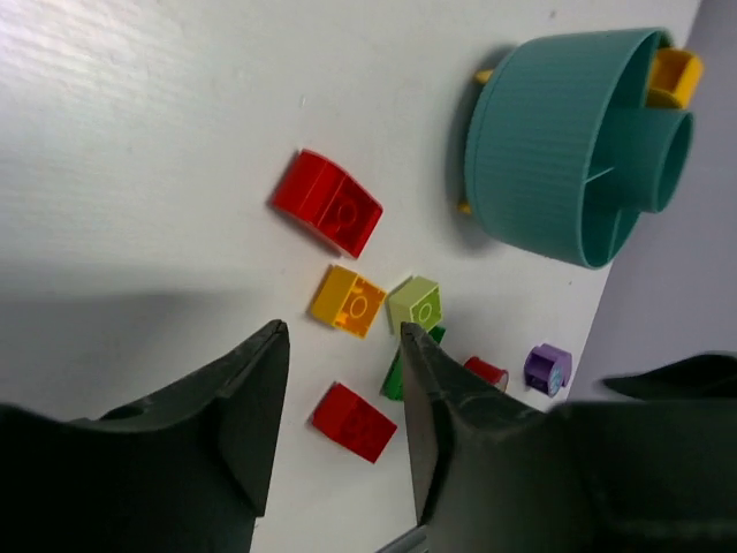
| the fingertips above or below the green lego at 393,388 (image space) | above |
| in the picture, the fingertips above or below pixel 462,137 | below |
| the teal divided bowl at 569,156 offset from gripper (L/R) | 117 mm to the right |
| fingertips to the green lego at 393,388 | 197 mm |
